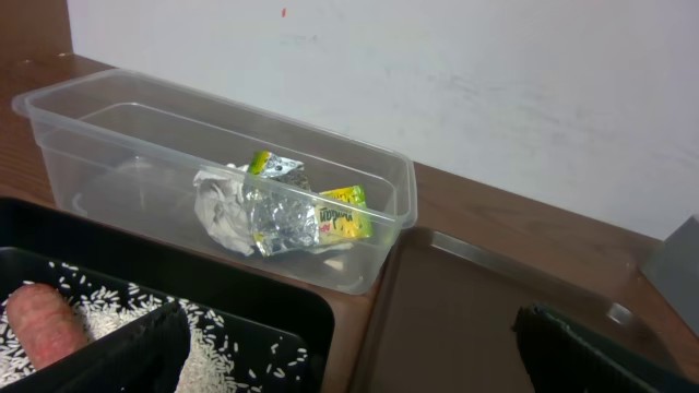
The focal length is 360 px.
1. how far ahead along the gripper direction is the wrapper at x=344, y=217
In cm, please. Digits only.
17.0
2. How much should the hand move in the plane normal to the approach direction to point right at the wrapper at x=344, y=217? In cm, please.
left: 0.6; down: 6.3
